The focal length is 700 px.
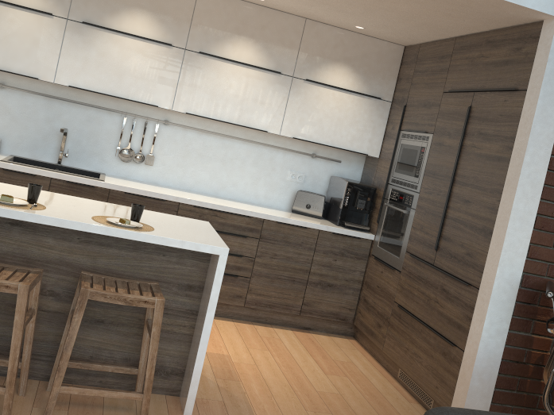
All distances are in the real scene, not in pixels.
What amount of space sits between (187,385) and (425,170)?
7.47 feet

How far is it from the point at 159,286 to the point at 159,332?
290 millimetres

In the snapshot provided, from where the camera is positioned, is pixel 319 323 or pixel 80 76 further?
pixel 319 323

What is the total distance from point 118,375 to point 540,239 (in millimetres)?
2367

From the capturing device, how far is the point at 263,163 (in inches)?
232

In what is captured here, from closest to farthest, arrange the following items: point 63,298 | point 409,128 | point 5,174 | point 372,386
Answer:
point 63,298
point 372,386
point 5,174
point 409,128

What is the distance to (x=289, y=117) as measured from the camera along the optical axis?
5.56m

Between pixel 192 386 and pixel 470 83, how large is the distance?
2.55m

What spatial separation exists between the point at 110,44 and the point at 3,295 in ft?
7.71

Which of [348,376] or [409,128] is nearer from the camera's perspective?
[348,376]

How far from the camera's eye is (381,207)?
5520 mm

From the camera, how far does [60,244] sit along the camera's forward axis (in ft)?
11.5

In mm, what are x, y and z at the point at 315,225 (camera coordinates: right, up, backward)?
(295, -140, -5439)

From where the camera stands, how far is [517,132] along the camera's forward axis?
387 centimetres

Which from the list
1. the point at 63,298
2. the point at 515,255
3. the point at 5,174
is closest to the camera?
the point at 63,298

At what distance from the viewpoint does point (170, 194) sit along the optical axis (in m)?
5.23

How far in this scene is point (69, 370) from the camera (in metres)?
3.61

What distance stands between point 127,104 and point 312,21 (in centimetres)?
160

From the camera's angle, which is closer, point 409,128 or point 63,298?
point 63,298

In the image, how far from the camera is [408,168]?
6168mm

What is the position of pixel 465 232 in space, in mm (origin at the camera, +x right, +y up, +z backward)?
(1136, -149, -4214)

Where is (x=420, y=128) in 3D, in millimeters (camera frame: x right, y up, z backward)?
(1051, 577, -5111)

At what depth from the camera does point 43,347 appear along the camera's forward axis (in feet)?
11.7
